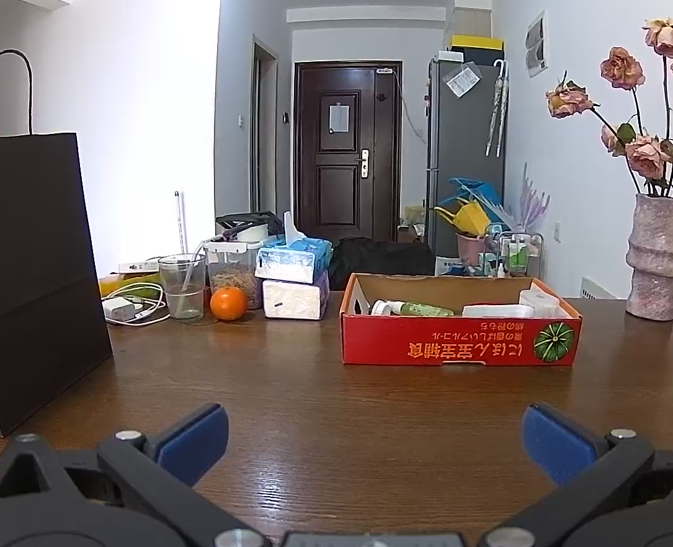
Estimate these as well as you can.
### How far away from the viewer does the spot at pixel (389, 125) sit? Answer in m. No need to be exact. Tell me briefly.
Around 4.9 m.

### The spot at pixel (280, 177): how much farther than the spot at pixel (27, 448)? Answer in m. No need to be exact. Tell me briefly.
Estimated 4.6 m.

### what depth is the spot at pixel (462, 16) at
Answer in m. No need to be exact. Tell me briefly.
The spot at pixel (462, 16) sits about 3.5 m away.

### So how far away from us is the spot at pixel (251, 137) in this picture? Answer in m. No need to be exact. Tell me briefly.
It's roughly 3.9 m from the lens.

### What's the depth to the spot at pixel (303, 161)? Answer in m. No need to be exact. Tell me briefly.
Maybe 5.1 m.

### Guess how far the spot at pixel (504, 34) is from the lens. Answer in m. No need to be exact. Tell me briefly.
I'd estimate 3.0 m.

